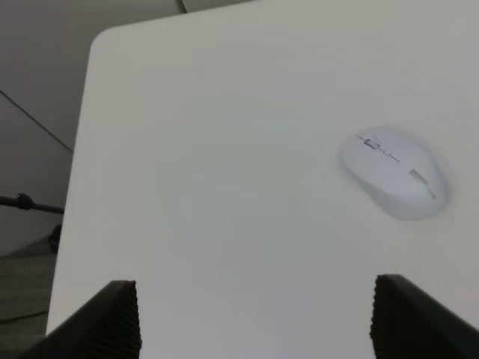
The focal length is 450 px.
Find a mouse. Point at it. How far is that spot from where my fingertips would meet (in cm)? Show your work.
Where the fingertips would meet: at (256, 293), depth ≈ 12.4 cm
Mouse: at (395, 172), depth ≈ 39.6 cm
Forward = object depth - fingertip depth = 39.6 - 12.4 = 27.2 cm
Right of the fingertips ≈ 12.8 cm
Down from the fingertips ≈ -3.9 cm
Straight-line distance = √(forward² + right² + down²) = √(27.2² + 12.8² + (-3.9)²) = 30.3 cm
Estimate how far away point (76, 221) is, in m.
0.47
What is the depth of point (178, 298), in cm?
41.4
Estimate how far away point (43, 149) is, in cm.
88.9
